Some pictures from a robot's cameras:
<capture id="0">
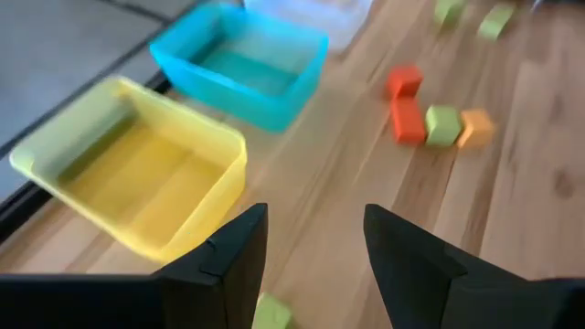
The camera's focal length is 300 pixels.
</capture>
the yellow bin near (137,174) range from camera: 32.4 centimeters
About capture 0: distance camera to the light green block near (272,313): 24.2 centimeters
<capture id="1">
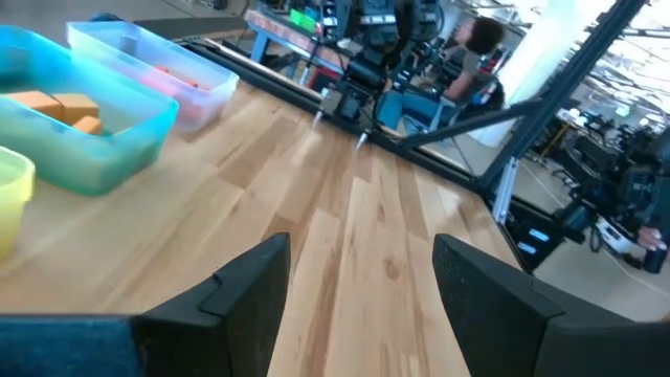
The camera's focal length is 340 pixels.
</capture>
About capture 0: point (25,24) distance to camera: 189.2 centimeters
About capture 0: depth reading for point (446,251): 7.0 centimeters
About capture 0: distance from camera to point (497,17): 45.9 centimeters
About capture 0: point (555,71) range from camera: 40.8 centimeters
